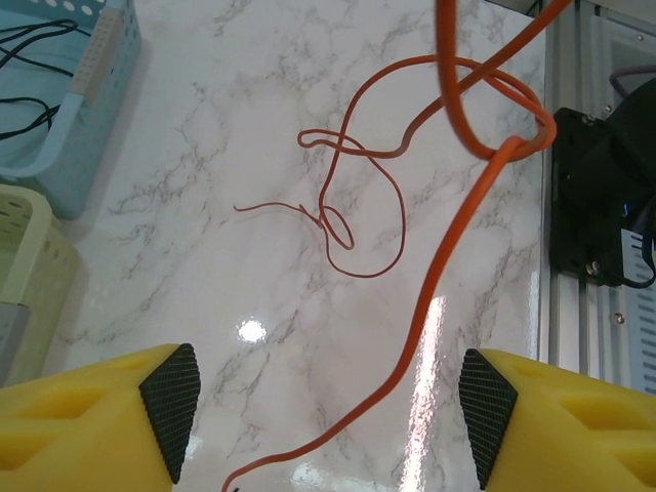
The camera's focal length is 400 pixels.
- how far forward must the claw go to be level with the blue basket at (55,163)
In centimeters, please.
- Approx. 16 cm.
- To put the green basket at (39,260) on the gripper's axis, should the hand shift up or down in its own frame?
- You'd move down.
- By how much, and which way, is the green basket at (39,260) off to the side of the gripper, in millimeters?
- About 162 mm to the left, I think.
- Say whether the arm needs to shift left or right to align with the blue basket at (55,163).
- Left, that's it.
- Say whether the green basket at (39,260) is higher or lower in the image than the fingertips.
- The green basket at (39,260) is higher in the image.
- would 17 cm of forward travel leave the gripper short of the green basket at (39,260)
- No
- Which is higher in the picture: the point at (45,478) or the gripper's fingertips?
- The gripper's fingertips are higher in the picture.
